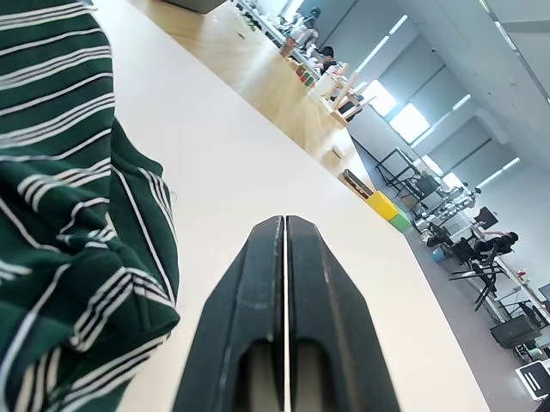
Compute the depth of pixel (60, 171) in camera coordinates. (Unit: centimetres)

14.6 cm

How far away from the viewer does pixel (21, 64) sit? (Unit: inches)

6.0 in

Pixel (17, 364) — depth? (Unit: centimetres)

9.2 cm

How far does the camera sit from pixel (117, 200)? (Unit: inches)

6.6 in

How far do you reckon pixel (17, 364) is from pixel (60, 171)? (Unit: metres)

0.100 m

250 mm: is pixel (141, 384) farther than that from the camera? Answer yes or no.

no

